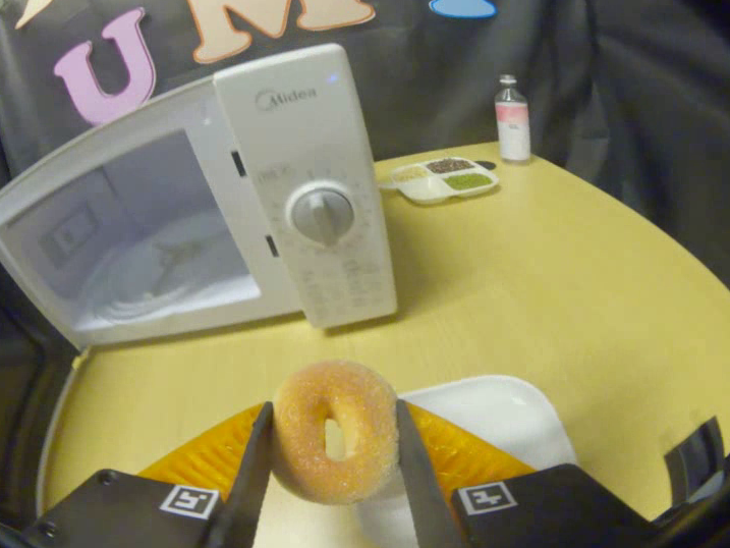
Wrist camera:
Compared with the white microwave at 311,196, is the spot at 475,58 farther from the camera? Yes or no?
Yes.
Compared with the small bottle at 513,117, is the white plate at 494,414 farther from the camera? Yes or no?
No.
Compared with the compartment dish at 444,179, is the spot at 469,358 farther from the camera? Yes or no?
No.
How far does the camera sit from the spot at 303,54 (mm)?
144 mm.
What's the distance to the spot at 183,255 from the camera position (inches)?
14.1 in.
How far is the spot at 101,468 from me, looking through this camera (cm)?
18.0 cm.
